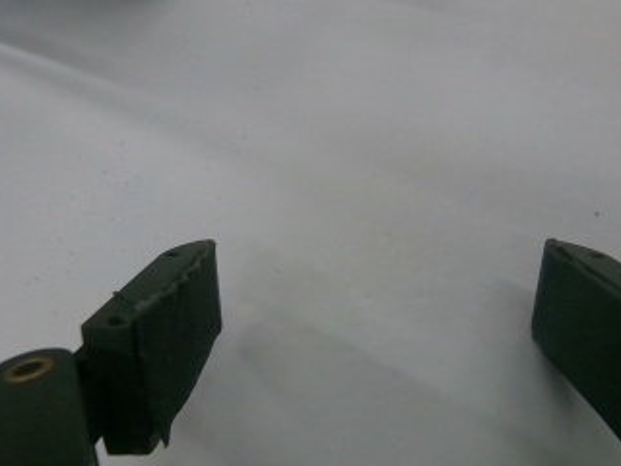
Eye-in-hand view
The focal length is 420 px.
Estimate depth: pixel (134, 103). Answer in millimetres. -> 167 millimetres
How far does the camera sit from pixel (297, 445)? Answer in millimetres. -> 101 millimetres
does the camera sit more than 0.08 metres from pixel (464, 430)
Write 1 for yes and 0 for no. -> 1
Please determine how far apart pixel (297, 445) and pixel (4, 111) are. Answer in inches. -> 6.8 inches
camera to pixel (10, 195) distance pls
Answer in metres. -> 0.154 metres
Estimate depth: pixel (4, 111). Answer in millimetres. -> 177 millimetres
